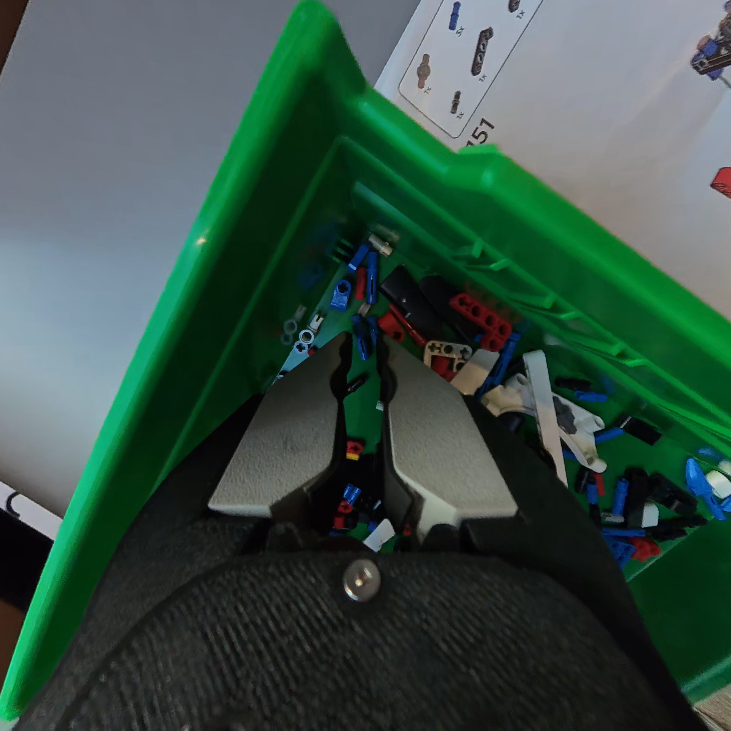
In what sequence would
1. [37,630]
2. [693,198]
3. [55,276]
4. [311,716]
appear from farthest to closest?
[55,276] > [693,198] > [37,630] > [311,716]

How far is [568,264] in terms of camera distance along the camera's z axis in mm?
58

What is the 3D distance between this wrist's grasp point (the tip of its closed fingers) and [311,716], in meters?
0.13

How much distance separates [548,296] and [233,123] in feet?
0.49

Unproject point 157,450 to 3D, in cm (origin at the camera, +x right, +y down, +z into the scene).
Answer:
(-5.9, 2.4, 8.7)

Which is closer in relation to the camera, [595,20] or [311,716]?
[311,716]

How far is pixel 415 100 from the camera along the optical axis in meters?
0.12

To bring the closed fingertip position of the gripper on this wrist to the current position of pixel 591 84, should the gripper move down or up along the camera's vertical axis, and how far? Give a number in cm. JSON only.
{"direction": "up", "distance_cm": 8.9}

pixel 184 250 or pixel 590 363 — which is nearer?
pixel 184 250

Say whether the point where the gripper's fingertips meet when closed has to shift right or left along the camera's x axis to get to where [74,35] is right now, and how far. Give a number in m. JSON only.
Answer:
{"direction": "left", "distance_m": 0.121}

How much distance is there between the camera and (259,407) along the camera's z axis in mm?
90

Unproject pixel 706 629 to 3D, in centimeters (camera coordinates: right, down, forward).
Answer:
(18.1, 14.0, 16.3)

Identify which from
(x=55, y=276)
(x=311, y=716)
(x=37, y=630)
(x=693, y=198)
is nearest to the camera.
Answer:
(x=311, y=716)

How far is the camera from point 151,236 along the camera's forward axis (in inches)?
5.97

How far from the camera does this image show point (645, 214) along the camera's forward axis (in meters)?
0.13

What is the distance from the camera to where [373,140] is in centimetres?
6.2

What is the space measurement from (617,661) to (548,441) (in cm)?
13.0

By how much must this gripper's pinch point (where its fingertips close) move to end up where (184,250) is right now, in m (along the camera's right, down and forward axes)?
(-0.032, -0.005, -0.098)

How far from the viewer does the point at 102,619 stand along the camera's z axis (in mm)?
49

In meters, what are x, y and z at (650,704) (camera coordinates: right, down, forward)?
(0.037, 0.044, 0.040)

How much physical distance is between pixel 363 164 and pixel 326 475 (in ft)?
0.25

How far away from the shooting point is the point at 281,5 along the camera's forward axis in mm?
122

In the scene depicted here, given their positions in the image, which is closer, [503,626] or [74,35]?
[503,626]

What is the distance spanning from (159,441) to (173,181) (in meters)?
0.13

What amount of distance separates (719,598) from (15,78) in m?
0.42

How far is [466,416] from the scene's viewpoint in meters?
0.09

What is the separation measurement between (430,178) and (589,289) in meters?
0.04
